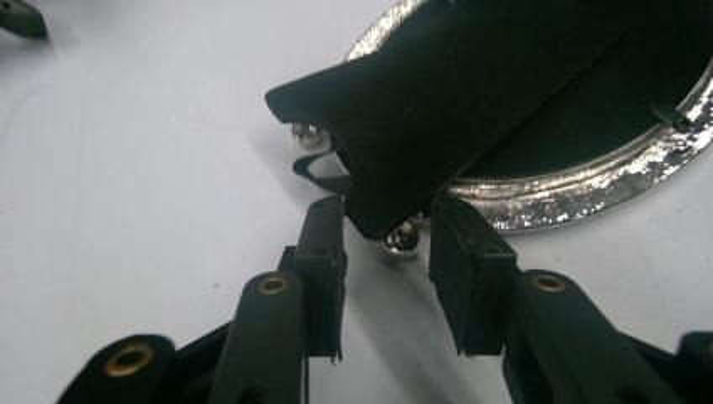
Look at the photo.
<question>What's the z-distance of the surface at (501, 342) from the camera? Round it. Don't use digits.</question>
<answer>seven centimetres</answer>
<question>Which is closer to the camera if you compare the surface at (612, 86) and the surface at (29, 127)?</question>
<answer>the surface at (612, 86)</answer>
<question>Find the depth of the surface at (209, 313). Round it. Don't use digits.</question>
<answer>twelve centimetres</answer>
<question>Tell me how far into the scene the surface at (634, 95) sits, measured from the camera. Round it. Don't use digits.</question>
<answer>thirteen centimetres</answer>
